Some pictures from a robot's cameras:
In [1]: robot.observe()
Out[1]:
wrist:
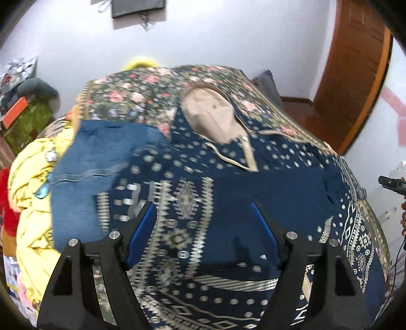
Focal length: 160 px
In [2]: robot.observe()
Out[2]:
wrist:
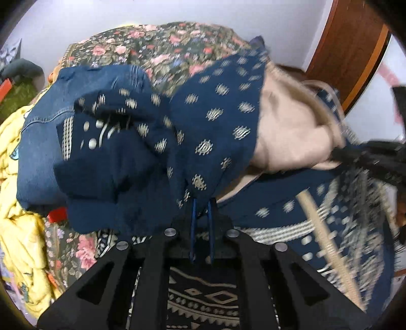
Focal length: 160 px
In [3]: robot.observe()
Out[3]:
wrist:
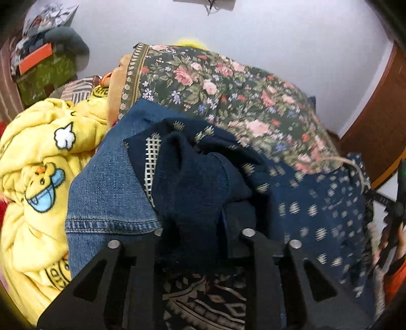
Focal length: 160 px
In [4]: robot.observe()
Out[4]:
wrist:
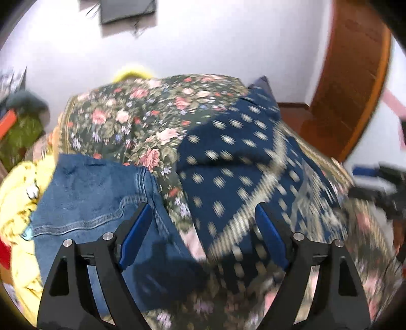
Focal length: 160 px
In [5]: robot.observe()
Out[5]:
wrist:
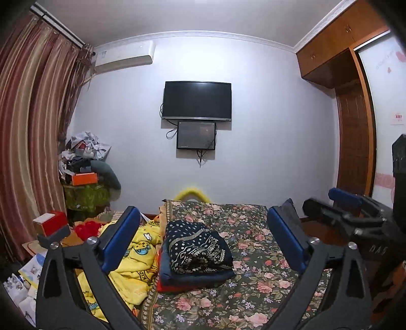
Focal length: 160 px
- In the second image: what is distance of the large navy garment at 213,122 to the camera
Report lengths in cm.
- The large navy garment at 213,122 has a depth from the camera of 11.8 centimeters.
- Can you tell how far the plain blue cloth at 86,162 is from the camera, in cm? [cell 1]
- The camera is separated from the plain blue cloth at 86,162 by 21.4 centimeters.
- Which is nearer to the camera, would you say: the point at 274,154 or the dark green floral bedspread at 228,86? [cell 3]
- Comparing how far the point at 274,154 and the dark green floral bedspread at 228,86 are from the camera, the nearer is the point at 274,154.
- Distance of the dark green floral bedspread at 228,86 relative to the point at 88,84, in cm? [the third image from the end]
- In the real scene, the point at 88,84 and the dark green floral bedspread at 228,86 are separated by 59.9 centimeters, point to point.
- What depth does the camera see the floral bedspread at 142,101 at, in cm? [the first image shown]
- The floral bedspread at 142,101 appears at a camera distance of 43.2 centimeters.
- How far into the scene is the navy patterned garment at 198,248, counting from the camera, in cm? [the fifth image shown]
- The navy patterned garment at 198,248 is at a depth of 42.4 centimeters.
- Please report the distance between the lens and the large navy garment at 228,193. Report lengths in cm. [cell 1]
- As far as I can tell, the large navy garment at 228,193 is 22.4 centimeters from the camera.
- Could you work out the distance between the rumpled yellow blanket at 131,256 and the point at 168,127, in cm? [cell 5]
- Going straight from the rumpled yellow blanket at 131,256 to the point at 168,127 covers 136.7 centimeters.
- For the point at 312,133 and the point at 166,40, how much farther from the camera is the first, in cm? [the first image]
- Seen from the camera, the point at 312,133 lies further off than the point at 166,40 by about 41.2 centimeters.
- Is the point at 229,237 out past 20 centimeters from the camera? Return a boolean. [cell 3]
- false
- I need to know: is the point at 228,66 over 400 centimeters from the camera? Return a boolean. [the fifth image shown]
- false
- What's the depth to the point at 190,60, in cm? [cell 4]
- The distance from the camera to the point at 190,60 is 103.4 centimeters.
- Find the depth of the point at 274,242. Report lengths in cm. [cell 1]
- The camera's distance to the point at 274,242 comes out to 6.8 centimeters.
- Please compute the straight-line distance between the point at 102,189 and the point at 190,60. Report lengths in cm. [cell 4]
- Between the point at 102,189 and the point at 190,60, the distance is 119.8 centimeters.
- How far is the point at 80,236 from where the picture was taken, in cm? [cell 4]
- The picture puts the point at 80,236 at a depth of 13.9 centimeters.
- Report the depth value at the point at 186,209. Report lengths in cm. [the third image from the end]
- In camera coordinates, the point at 186,209 has a depth of 9.1 centimeters.
